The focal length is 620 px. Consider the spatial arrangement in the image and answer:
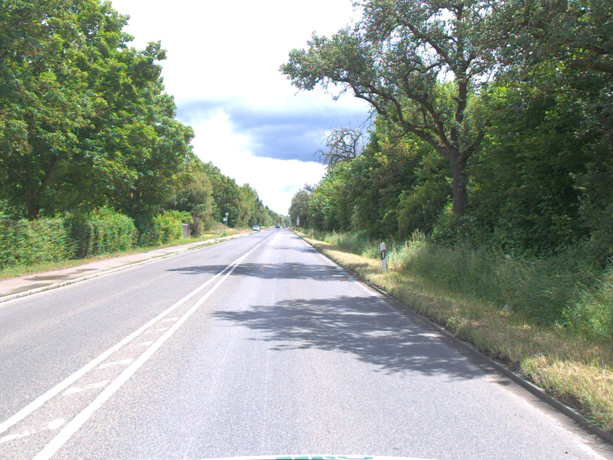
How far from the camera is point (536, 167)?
1522cm

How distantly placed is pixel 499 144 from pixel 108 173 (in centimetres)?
1826

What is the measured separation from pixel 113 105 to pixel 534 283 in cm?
2317

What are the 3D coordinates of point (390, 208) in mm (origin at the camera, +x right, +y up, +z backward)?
(4720, 1140, -34929)

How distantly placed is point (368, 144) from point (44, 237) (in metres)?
20.8

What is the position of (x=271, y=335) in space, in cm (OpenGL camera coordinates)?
(-51, -145, -891)

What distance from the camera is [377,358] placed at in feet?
24.4

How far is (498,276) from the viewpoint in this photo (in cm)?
1196

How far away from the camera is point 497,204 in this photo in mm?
19942

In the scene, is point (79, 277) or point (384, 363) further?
point (79, 277)

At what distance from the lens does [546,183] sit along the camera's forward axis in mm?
14863

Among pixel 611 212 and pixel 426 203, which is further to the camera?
pixel 426 203

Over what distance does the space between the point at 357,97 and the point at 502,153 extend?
799cm

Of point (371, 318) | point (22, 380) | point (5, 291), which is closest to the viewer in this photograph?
point (22, 380)

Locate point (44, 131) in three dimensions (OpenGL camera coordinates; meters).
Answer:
(-11.06, 3.95, -25.80)

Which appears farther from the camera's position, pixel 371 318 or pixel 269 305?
pixel 269 305

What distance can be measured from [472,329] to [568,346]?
4.27ft

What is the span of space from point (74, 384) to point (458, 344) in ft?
16.2

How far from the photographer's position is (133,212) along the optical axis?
45.1 meters

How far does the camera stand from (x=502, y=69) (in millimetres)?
8534

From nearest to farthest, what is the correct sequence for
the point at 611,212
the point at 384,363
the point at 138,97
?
the point at 384,363 → the point at 611,212 → the point at 138,97

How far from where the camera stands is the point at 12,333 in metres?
9.28

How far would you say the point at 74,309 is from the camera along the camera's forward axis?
479 inches
